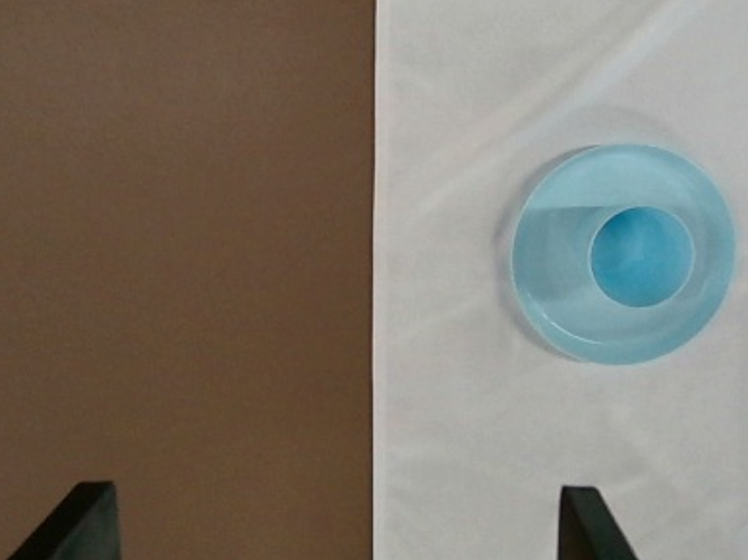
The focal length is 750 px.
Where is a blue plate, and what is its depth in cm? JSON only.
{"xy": [625, 232], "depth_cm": 61.9}
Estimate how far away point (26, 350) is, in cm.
64.2
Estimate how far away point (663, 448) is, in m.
0.657
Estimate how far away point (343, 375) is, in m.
0.645
